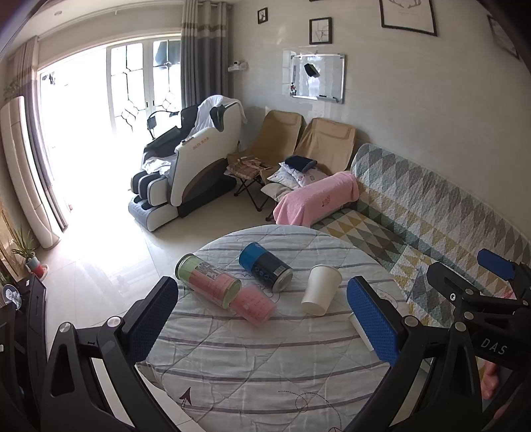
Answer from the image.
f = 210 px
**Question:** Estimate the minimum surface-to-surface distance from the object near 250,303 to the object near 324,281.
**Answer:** 5.5 centimetres

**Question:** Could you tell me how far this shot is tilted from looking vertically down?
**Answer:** 55°

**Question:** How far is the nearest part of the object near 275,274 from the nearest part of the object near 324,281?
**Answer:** 3.4 centimetres

